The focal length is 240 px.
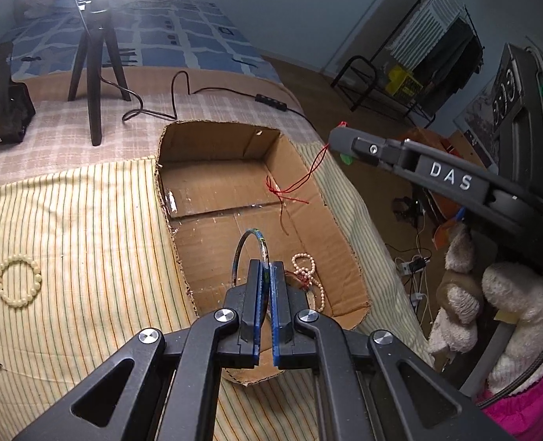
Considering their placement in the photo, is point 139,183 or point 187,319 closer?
point 187,319

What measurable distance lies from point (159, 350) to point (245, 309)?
0.04 meters

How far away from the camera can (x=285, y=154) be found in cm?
32.2

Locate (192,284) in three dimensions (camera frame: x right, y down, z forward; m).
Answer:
(-0.077, 0.064, 0.225)

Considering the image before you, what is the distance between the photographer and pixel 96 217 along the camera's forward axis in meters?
0.21

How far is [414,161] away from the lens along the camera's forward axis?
0.327ft

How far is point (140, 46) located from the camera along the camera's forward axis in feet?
1.41

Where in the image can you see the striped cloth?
(87, 253)

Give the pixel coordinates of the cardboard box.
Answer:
(224, 163)

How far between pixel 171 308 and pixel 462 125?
3544 millimetres

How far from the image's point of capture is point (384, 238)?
99.9cm

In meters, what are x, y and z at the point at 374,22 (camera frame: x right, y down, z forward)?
(0.928, -1.698, 1.440)

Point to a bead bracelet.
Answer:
(19, 280)

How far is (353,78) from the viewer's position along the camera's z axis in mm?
1971

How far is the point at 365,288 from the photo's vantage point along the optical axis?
0.811ft

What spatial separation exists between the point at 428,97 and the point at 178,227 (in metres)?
2.67

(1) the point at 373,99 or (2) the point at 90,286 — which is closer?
(2) the point at 90,286

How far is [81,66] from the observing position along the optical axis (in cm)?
21.4

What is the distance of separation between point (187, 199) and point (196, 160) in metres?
0.06

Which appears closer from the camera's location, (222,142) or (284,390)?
(284,390)

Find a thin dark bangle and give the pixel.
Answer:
(250,247)
